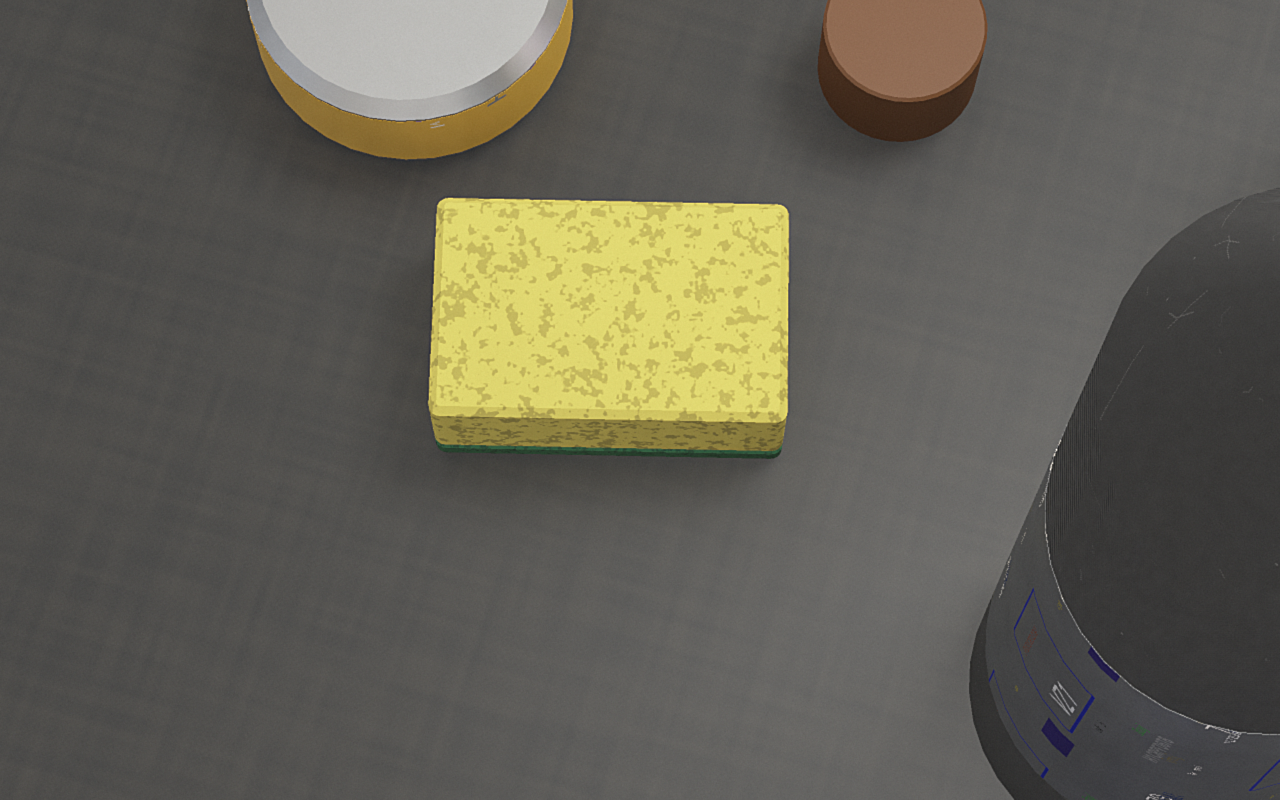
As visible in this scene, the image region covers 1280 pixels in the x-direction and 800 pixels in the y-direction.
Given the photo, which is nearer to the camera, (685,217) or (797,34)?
(685,217)

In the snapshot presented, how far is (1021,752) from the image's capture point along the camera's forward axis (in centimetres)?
74.8

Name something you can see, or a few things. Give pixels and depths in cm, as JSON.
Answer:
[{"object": "sponge", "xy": [610, 328], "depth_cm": 78.7}]

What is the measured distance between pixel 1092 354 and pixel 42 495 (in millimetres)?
274

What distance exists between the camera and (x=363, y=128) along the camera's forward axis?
2.679 ft

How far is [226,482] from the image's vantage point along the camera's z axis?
810 millimetres

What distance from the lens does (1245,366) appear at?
0.537 m

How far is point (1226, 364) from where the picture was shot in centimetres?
54.1

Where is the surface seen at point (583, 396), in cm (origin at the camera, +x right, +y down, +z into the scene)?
(-1.4, -0.1, 78.2)

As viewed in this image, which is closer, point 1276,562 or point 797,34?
point 1276,562

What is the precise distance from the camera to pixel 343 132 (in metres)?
0.824

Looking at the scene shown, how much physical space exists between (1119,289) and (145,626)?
10.50 inches

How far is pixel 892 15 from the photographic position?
0.820 metres

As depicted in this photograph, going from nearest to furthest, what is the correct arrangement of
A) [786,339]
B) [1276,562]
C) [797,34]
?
[1276,562], [786,339], [797,34]

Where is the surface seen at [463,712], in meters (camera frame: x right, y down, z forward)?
(-0.044, 0.078, 0.792)

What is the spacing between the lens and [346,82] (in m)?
0.806

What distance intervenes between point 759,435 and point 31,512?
187mm

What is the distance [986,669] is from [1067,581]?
5.03 inches
